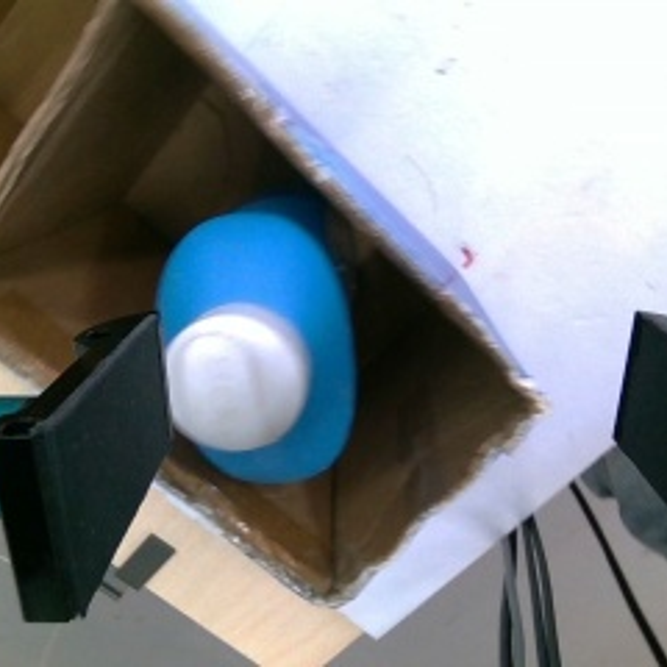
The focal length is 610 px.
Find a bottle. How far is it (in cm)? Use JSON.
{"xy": [257, 337], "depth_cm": 13.0}
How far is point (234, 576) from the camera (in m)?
0.395
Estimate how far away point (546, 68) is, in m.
0.289
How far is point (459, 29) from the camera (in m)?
0.284
